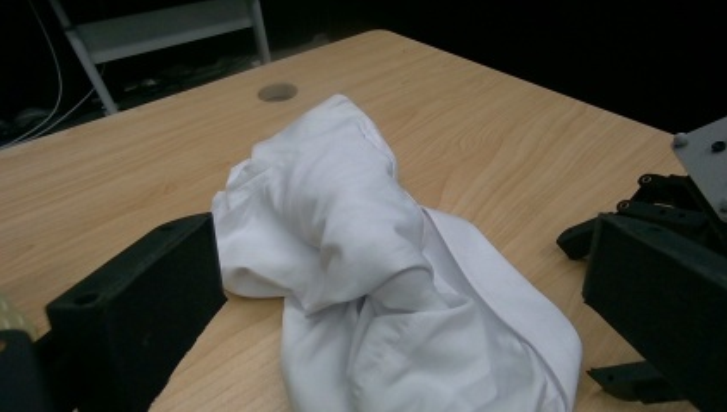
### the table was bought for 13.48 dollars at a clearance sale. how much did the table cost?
13.48 dollars

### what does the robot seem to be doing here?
it looks like it's about to grab or handle the crumpled white fabric, maybe to fold or flatten it.

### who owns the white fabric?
there's no way to tell from the photo who it belongs to.

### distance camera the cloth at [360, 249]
17.3 cm

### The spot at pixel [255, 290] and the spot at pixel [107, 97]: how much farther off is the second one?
133.6 cm

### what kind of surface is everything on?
it's a light wood-look table top with a round hole near the far edge.

